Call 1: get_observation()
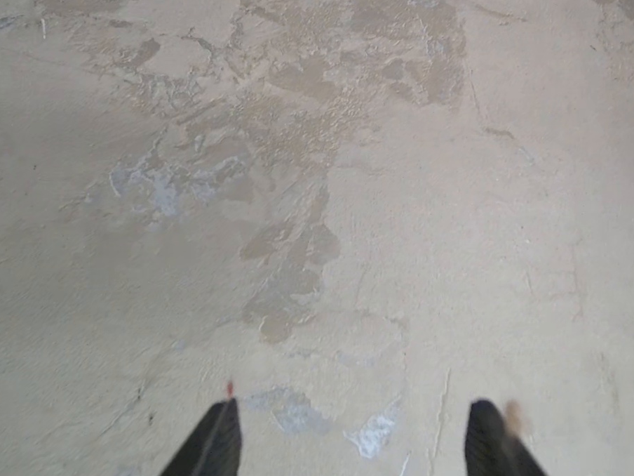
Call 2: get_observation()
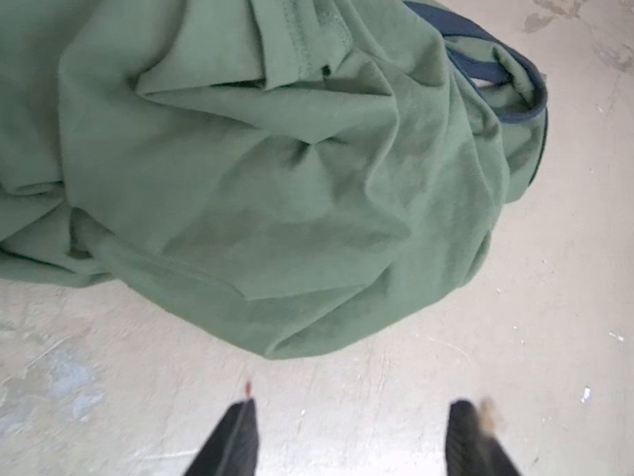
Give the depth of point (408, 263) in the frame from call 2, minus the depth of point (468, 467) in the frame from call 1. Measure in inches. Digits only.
6.2
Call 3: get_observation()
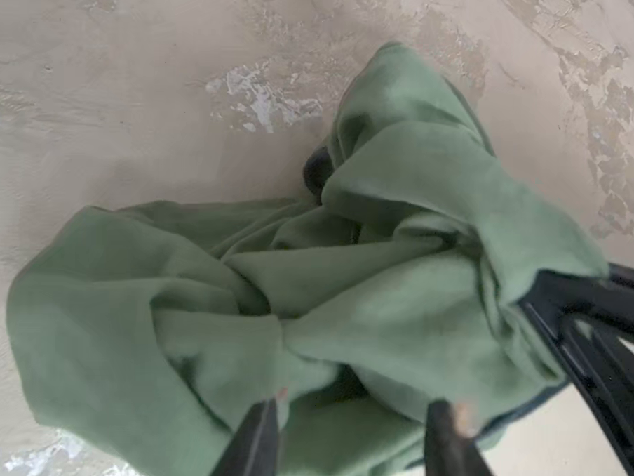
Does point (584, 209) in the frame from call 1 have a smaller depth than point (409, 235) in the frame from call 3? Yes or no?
no
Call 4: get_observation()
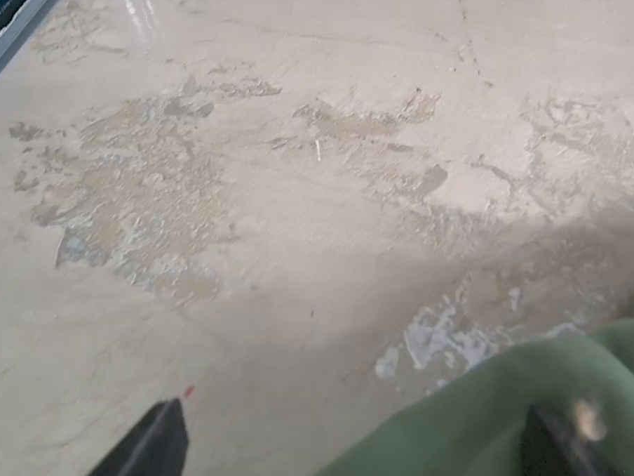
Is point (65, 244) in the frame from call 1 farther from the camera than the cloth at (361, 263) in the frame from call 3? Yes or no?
yes
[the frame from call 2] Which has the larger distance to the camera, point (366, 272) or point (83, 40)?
point (366, 272)
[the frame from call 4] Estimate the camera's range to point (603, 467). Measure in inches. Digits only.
3.0
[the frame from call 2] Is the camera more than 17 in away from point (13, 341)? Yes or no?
no
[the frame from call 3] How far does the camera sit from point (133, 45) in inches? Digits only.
11.1
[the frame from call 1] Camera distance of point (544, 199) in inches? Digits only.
10.2
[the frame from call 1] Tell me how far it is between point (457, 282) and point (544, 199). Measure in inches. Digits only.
2.8
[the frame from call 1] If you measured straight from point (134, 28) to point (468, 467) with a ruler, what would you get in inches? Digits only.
10.2
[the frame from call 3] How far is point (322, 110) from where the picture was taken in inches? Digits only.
12.7
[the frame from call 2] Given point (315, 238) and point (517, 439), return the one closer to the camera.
point (315, 238)
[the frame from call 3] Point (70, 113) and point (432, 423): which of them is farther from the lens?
point (70, 113)
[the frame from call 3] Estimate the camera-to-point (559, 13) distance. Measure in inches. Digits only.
16.5
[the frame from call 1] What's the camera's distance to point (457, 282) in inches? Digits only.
9.7
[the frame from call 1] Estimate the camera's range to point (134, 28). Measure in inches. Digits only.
10.3
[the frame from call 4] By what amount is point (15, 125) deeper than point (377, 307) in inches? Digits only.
2.4
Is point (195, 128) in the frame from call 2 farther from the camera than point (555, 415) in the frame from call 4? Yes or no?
yes
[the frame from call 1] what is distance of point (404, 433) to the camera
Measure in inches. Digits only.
9.1
